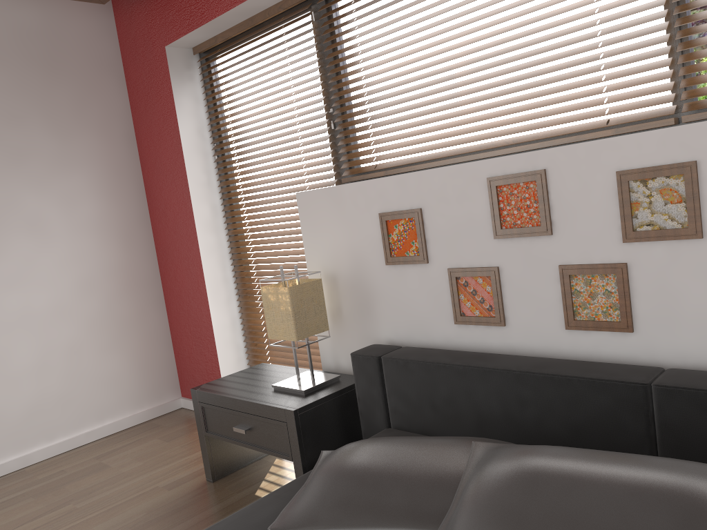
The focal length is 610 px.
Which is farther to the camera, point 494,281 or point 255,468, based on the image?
point 255,468

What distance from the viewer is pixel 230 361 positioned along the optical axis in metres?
3.56

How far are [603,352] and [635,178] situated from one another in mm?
521

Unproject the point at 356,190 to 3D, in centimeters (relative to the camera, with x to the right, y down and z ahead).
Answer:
(1, -29, 239)

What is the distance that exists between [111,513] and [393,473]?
5.11 ft

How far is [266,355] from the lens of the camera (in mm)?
3461

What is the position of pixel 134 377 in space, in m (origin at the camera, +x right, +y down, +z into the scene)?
(-1.31, 0.67, 3.67)

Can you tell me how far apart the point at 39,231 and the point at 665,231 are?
9.95 ft

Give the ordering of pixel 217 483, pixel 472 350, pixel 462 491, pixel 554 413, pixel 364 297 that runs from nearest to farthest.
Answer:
pixel 462 491 < pixel 554 413 < pixel 472 350 < pixel 364 297 < pixel 217 483

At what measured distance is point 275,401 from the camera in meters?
2.31

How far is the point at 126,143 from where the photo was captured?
3.67 m

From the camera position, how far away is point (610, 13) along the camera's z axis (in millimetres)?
1958

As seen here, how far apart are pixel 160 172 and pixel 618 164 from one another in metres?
2.67

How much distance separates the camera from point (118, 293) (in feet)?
11.8

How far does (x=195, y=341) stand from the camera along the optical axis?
3646mm

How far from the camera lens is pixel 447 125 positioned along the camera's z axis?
7.82 feet

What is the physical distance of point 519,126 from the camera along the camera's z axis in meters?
2.19

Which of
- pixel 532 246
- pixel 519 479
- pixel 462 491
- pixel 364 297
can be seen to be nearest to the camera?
pixel 519 479

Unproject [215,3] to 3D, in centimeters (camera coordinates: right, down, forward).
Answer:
(-67, -127, 296)

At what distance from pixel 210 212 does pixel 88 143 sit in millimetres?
808

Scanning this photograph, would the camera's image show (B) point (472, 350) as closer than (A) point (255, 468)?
Yes

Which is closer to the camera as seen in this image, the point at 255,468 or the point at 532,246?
the point at 532,246

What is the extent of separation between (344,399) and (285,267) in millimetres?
1041
